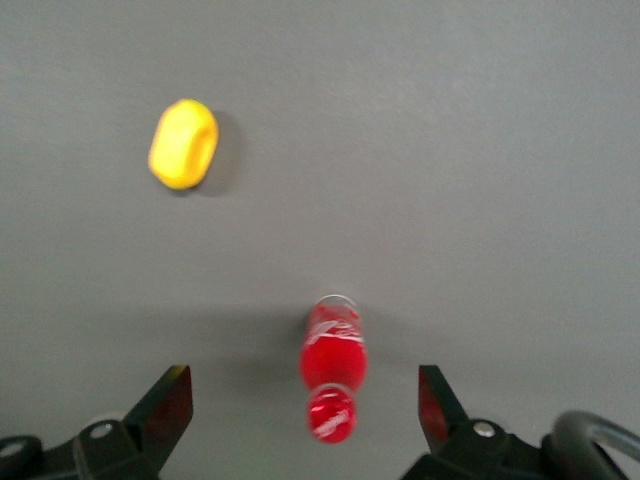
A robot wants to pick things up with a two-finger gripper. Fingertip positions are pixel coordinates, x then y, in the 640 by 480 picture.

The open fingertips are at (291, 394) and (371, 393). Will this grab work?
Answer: Yes

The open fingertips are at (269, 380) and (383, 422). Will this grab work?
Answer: Yes

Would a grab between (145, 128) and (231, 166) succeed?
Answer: Yes

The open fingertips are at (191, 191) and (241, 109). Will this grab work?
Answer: No

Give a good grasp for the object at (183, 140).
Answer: [[152, 133], [225, 160]]

